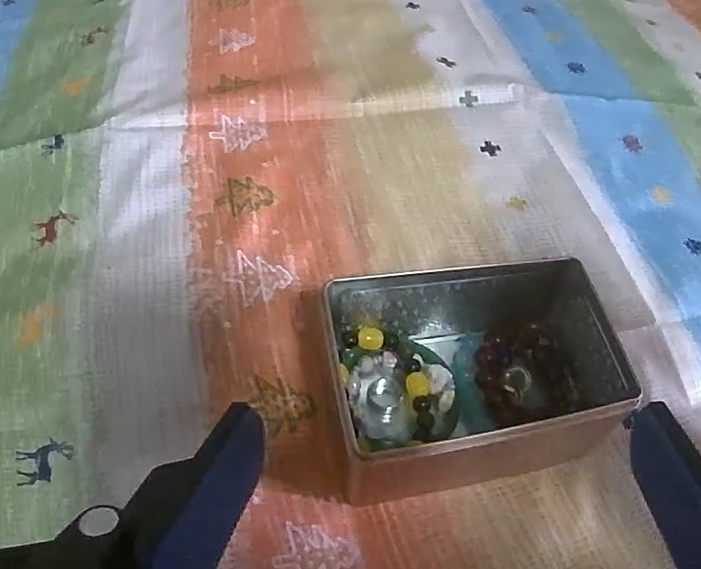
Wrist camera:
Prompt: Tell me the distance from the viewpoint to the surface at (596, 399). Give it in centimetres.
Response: 26.9

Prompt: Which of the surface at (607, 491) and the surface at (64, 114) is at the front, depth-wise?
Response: surface at (607, 491)

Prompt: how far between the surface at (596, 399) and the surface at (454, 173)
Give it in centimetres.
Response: 20.2

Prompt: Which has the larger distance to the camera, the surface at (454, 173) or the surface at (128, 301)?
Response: surface at (454, 173)

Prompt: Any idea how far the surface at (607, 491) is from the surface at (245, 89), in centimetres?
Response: 39.2

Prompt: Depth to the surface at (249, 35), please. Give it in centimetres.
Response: 48.2

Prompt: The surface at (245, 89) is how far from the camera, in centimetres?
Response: 43.7

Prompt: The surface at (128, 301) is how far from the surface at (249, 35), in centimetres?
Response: 29.2

